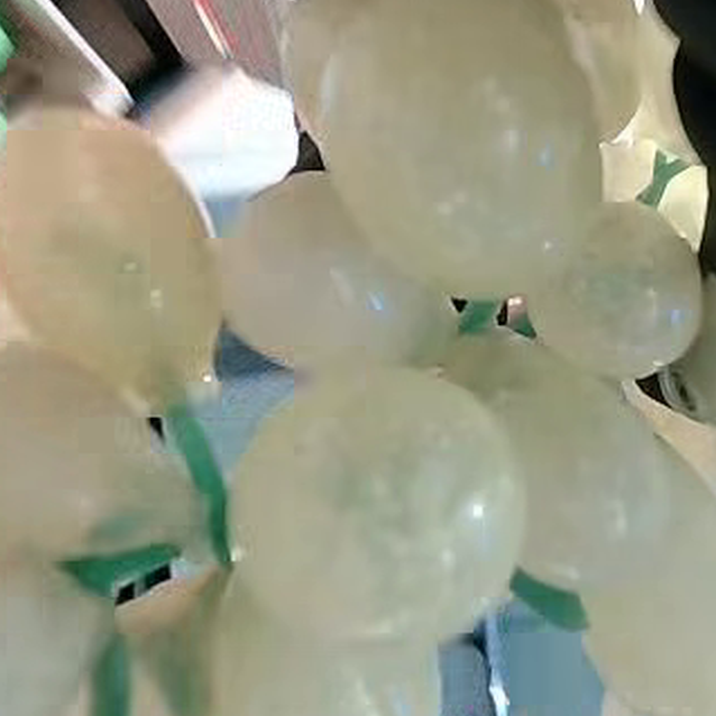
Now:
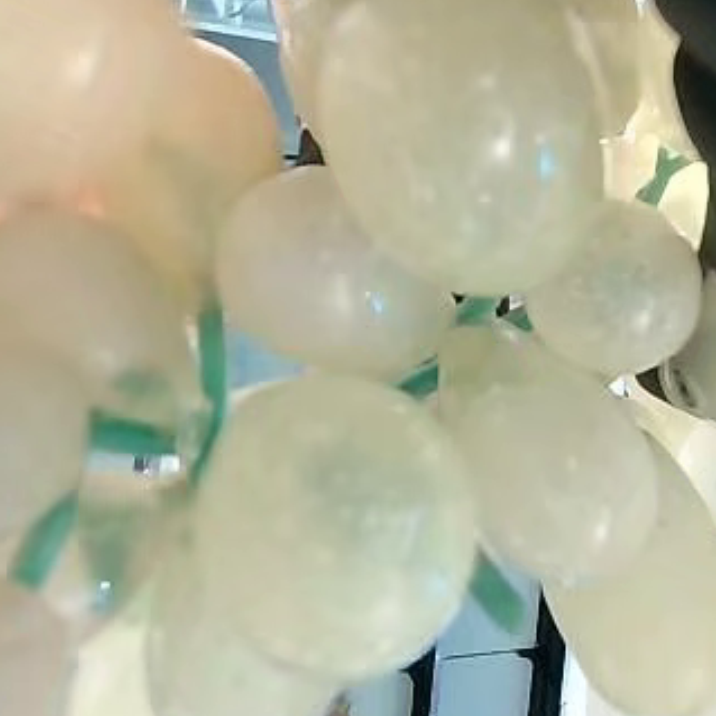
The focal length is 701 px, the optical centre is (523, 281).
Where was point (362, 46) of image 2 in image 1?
moved
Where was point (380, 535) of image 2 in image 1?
moved
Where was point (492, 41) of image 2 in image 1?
moved
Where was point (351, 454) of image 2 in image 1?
moved
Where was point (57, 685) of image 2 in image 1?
out of view
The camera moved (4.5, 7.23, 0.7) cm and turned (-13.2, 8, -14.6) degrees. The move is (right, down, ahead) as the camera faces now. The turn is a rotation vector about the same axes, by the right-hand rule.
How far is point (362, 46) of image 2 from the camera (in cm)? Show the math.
Match in image 1: it moved, so can't triangulate
Estimated depth: about 7.4 cm
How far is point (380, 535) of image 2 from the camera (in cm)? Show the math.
Match in image 1: it moved, so can't triangulate
Estimated depth: about 7.4 cm
